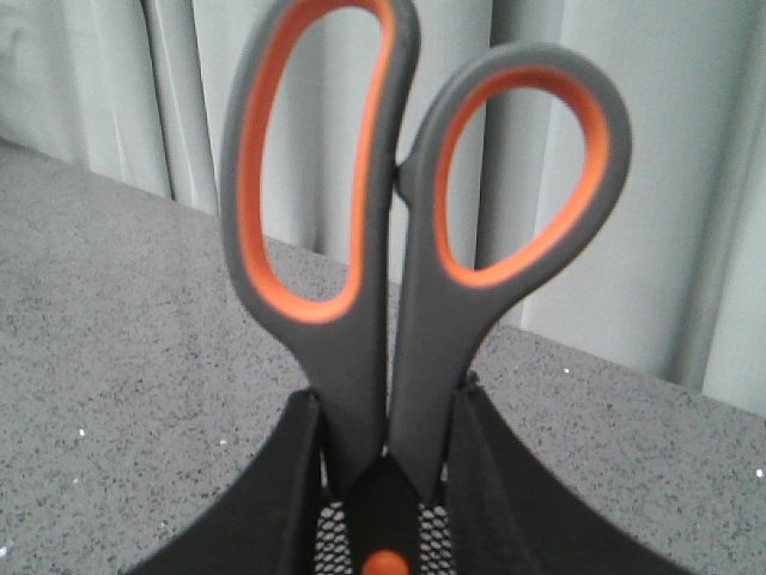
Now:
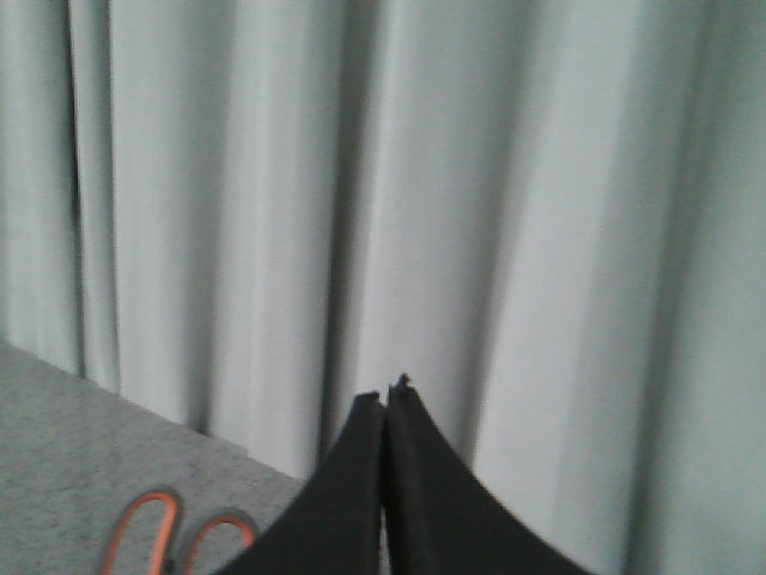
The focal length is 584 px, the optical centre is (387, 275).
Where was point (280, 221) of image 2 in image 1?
out of view
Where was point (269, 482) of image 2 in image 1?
hidden
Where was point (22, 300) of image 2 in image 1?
[96, 115]
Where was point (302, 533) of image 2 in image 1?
on the gripper
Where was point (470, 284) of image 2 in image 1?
out of view
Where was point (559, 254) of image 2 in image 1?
out of view
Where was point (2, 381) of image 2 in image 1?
[84, 202]
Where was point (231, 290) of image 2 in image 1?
[347, 64]
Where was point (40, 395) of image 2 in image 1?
[127, 215]
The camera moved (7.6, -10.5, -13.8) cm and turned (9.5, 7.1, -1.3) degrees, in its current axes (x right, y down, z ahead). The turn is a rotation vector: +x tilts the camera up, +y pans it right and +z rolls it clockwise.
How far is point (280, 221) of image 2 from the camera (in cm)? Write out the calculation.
Match in image 1: out of view, so can't triangulate
Depth ~ 50.1 cm
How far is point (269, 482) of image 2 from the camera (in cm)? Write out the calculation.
Match in image 1: hidden, so can't triangulate
Depth ~ 55.7 cm
